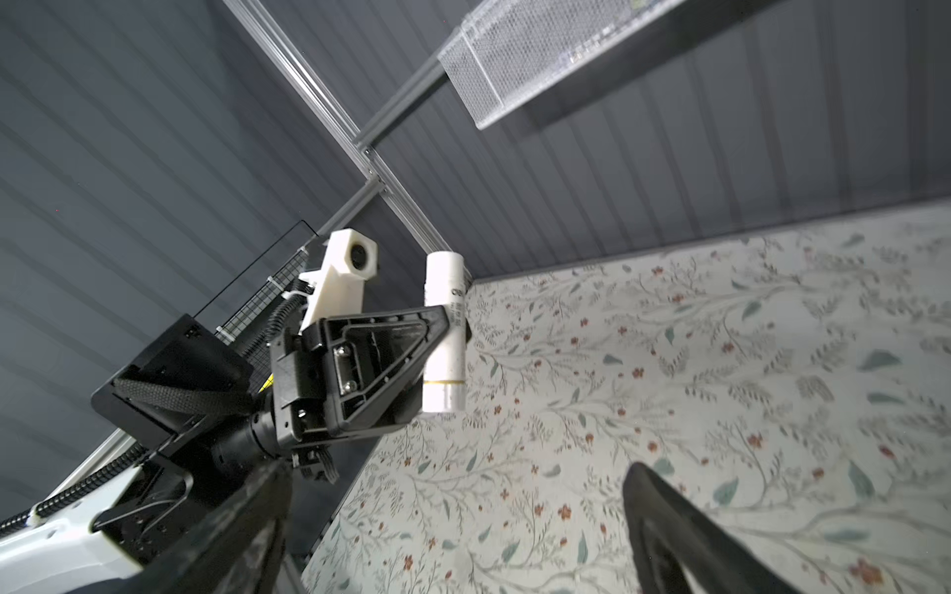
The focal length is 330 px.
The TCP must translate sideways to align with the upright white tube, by 0.6cm to the left.
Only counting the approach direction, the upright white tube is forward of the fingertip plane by 9.3cm.
